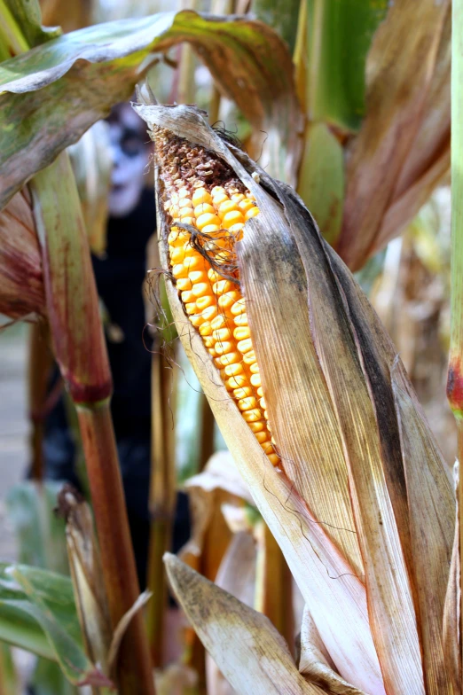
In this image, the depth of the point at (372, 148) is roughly 20 in.
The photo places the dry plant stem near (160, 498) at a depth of 25 in.
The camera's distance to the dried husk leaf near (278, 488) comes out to 15 in.
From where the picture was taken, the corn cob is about 15 in away.
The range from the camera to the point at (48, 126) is 16 in.
